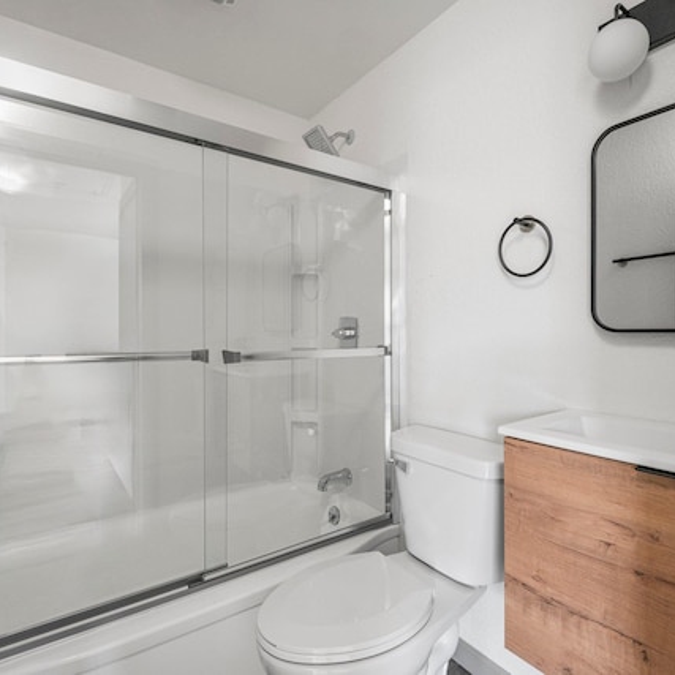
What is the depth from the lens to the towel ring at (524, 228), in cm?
137.5
